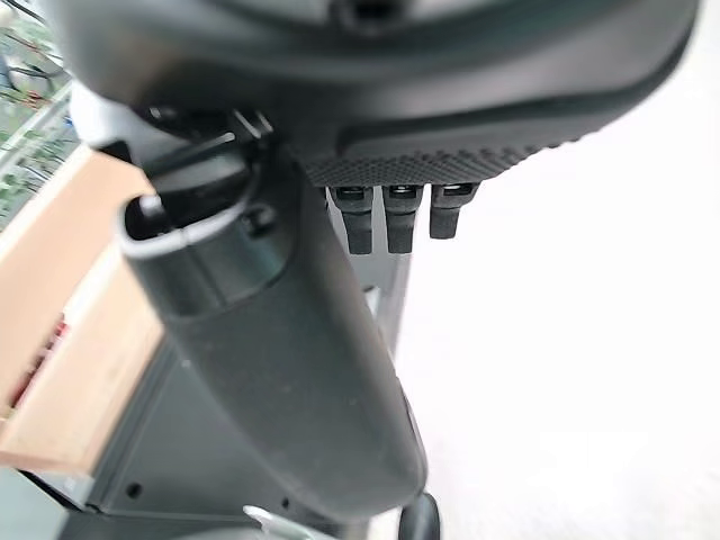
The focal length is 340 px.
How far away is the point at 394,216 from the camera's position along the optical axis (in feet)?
0.482

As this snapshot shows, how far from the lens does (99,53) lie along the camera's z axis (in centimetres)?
4.3

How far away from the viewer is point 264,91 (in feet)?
0.153

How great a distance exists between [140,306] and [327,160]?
323 millimetres

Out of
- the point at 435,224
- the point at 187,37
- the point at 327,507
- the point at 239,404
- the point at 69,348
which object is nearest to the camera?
the point at 187,37

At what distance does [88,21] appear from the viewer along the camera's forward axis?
0.133 feet

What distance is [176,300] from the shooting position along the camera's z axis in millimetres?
54

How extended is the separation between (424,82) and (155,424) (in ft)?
1.211

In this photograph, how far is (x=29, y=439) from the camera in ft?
0.817

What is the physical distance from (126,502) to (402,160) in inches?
14.43

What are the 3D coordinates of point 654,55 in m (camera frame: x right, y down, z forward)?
(0.038, -0.028, 0.042)

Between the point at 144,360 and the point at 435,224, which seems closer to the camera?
the point at 435,224

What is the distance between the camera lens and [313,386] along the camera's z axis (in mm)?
66

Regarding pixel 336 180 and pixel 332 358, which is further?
pixel 336 180

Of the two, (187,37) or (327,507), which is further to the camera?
(327,507)

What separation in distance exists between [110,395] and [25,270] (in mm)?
120

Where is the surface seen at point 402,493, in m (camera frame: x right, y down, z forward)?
(0.012, 0.059, 0.092)

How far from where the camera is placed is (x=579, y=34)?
0.129 feet

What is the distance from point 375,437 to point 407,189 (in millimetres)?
84

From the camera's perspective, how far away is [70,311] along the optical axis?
0.281m

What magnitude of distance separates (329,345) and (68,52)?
0.058 metres

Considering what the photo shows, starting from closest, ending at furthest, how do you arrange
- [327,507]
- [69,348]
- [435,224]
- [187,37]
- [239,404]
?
[187,37], [239,404], [327,507], [435,224], [69,348]

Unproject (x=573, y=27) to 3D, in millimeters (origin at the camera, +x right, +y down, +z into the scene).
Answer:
(25, -29, 39)
